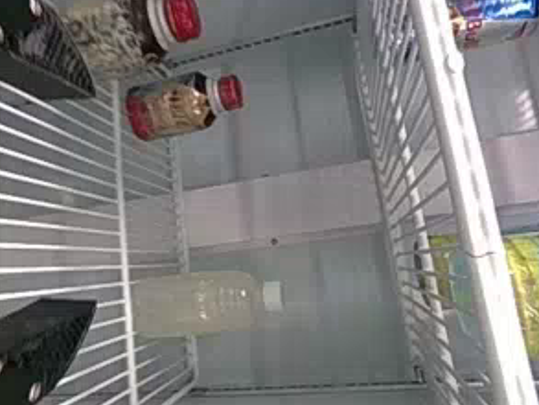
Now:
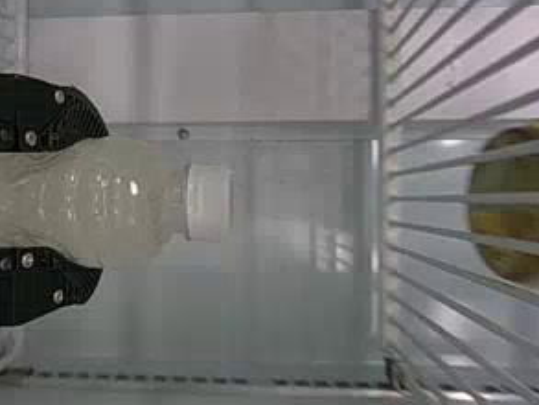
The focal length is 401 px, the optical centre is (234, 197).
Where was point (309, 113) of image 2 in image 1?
[345, 223]
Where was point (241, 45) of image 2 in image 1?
[300, 190]
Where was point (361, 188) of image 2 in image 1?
[387, 262]
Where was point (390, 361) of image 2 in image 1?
[417, 367]
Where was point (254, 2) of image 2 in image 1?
[305, 161]
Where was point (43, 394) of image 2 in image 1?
[218, 399]
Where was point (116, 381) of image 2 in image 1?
[256, 391]
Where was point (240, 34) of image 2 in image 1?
[298, 184]
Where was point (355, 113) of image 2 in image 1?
[373, 219]
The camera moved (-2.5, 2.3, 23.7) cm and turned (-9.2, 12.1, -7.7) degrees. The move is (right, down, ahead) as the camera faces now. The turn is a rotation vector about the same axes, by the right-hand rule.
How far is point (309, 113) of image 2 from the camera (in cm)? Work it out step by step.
In image 1: (345, 223)
Lens distortion: small
With the camera's turn undone = (345, 223) rotated by (9.2, -12.1, 7.7) degrees = (258, 167)
Disparity in y = 167 − 113 = 54 px
Pixels from centre = 167 − 197 = -30 px
Depth = (focal length × move down − pixels from centre × move ahead) ÷ disparity = (401 × 2.3 − (-30) × 23.7) ÷ 54 = (922.3 − (-711)) ÷ 54 = 1633.3 ÷ 54 = 30.2 cm
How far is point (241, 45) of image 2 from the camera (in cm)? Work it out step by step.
In image 1: (300, 190)
Lens distortion: small
With the camera's turn undone = (300, 190) rotated by (9.2, -12.1, 7.7) degrees = (220, 129)
Disparity in y = 129 − 45 = 84 px
Pixels from centre = 129 − 197 = -68 px
Depth = (focal length × move down − pixels from centre × move ahead) ÷ disparity = (401 × 2.3 − (-68) × 23.7) ÷ 84 = (922.3 − (-1611.6)) ÷ 84 = 2533.9 ÷ 84 = 30.2 cm
